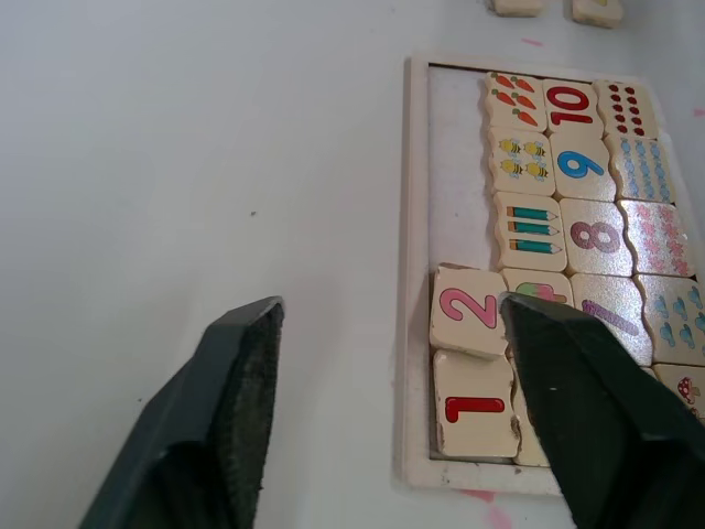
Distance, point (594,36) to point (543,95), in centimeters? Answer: ~6.8 cm
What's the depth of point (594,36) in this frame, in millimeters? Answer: ~241 mm
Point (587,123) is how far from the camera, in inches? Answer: ~8.1 in
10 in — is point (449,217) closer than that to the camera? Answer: yes
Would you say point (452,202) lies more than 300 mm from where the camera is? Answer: no
